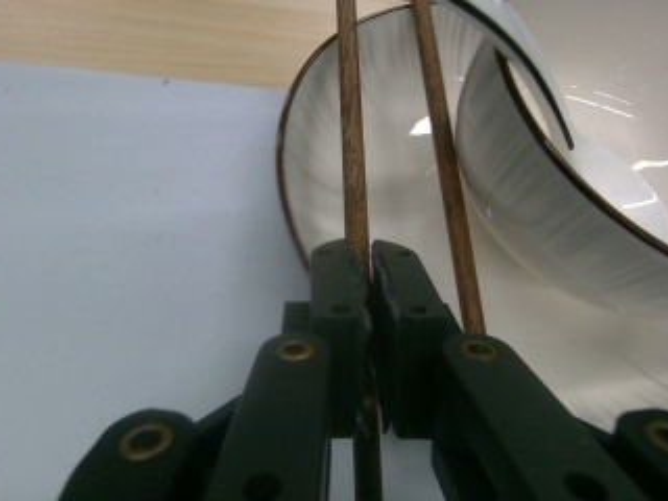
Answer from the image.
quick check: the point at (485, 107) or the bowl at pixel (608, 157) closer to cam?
point at (485, 107)
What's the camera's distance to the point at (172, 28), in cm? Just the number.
23
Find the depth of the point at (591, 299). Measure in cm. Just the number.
12
